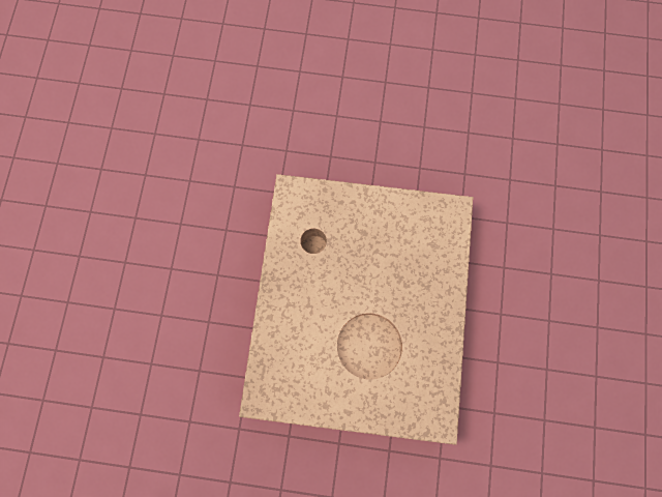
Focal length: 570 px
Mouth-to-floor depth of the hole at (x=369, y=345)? around 0.006 metres
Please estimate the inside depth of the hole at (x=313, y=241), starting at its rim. around 0.015 metres
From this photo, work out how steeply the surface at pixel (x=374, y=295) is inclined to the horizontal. around 0 deg
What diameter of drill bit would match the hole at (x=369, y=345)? around 0.033 metres
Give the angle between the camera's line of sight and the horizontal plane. around 76 deg
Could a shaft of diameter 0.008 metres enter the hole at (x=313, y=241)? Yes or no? yes
